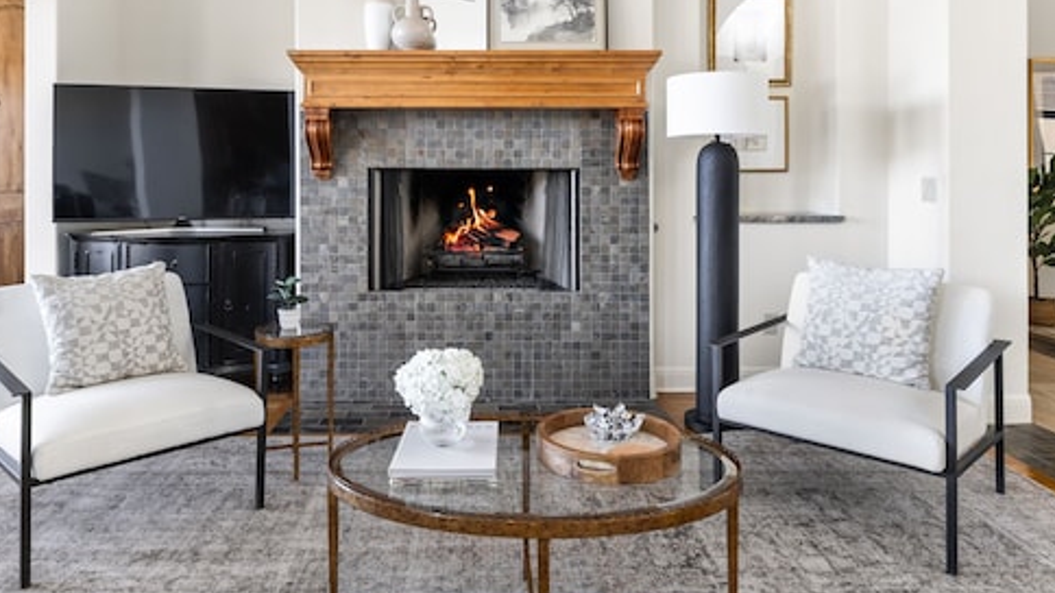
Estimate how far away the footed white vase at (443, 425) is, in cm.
224.6
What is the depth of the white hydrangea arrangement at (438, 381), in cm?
220.9
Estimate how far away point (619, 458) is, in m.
2.105
